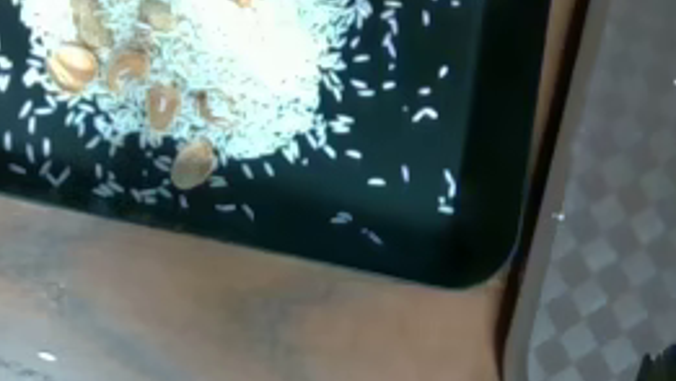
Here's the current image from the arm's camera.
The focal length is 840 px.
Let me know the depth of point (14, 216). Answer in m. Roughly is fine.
About 0.30 m
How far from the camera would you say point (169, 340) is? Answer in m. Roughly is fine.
About 0.31 m
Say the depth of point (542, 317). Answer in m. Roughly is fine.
About 0.35 m
